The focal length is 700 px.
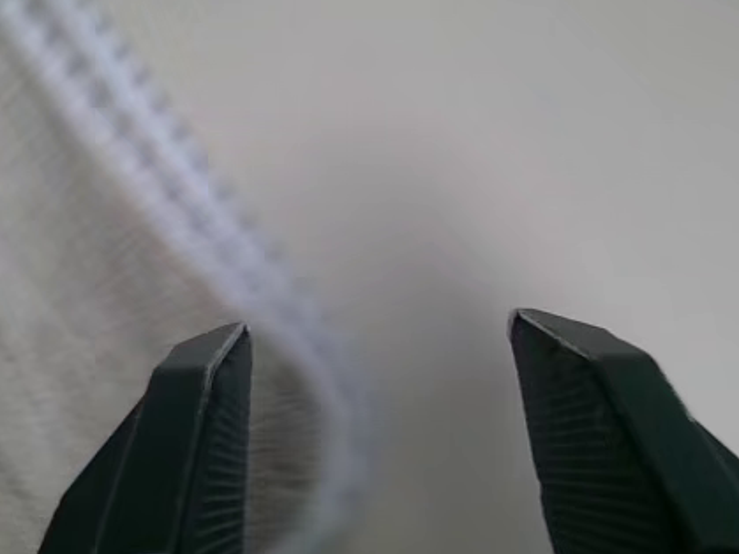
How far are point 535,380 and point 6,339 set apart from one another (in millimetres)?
93

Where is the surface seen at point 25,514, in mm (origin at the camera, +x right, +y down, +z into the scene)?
(-57, 39, 109)

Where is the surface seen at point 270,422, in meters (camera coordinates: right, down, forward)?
(-0.017, 0.025, 0.119)

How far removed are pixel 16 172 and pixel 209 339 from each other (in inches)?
3.00

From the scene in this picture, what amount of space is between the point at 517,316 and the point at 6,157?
11.1cm

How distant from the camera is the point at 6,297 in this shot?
0.13 metres

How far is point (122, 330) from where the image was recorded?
0.13 m

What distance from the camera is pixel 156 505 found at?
6.0 centimetres

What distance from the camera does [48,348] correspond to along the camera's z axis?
0.404ft

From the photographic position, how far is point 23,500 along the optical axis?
0.11m

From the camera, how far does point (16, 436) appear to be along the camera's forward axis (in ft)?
0.38

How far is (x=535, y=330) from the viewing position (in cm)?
9.4

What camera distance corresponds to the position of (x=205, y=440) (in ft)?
0.22

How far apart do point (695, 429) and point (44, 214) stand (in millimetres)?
122

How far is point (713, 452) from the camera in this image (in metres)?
0.07

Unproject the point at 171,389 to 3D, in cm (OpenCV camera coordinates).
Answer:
(-2.1, 1.2, 7.2)

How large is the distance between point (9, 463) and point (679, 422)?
0.10 m
